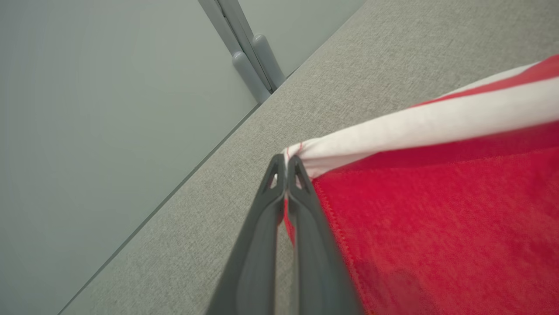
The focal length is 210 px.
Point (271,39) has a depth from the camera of 544 mm.
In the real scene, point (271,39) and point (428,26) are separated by 428 mm, point to point.
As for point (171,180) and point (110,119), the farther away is point (171,180).
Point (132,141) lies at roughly 446 mm from the camera.
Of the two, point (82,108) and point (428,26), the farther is point (82,108).
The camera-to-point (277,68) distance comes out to 592 mm.
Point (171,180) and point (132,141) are 149 mm apart.
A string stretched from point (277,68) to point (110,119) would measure 409 mm.
